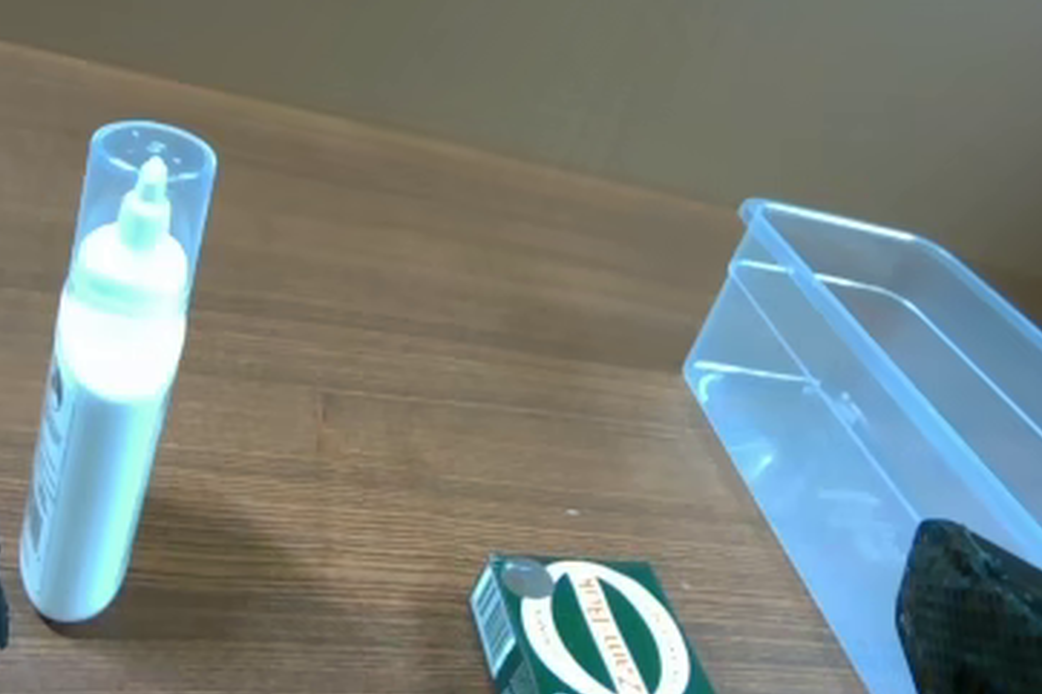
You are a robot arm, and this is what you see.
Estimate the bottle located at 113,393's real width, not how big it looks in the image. 29 mm
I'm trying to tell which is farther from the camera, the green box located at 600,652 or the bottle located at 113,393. the green box
